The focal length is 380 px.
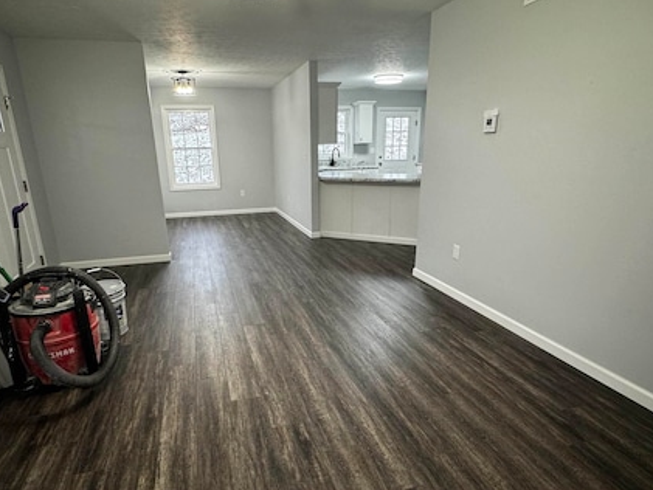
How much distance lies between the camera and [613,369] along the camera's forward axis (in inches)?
88.7

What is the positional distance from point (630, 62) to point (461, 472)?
218 centimetres

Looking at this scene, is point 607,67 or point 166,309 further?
point 166,309

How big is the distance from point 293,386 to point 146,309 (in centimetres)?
182

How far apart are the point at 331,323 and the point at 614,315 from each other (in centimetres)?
180

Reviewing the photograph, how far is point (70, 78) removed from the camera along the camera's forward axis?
13.1 ft

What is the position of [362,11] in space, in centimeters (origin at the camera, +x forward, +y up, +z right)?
(347, 203, 29)

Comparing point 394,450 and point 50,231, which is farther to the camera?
point 50,231

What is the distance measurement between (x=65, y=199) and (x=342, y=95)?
6.25 metres

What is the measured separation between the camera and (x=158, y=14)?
3.28 metres

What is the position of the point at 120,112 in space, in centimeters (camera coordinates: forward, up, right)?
(418, 147, -232)

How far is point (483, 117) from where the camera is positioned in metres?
3.07

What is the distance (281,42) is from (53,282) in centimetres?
348

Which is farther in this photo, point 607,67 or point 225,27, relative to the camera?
point 225,27

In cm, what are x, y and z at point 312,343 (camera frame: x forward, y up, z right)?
(271, -72, -11)

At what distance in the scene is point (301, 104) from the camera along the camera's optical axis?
5752 mm

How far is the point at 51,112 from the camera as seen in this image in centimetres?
399

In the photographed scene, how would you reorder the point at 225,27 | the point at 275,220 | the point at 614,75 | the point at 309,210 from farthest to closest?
1. the point at 275,220
2. the point at 309,210
3. the point at 225,27
4. the point at 614,75

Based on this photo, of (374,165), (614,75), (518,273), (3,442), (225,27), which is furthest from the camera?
(374,165)

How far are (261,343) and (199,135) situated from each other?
5892 mm

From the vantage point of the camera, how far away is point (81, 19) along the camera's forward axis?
3335 mm

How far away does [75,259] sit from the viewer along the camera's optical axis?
434 centimetres

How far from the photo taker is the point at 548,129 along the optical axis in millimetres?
2546
